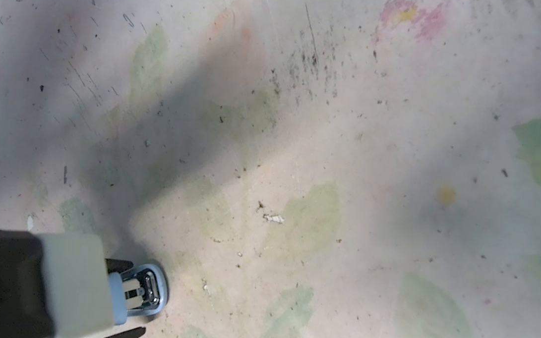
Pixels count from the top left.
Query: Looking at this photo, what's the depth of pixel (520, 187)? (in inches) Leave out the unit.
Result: 4.5
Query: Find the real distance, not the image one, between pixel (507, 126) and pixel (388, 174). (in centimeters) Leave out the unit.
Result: 4.7
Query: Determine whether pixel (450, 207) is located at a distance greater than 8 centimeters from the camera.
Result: yes
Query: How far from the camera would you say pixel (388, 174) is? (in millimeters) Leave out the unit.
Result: 141
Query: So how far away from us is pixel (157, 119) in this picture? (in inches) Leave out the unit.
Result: 8.6
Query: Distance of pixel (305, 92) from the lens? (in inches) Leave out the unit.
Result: 6.5
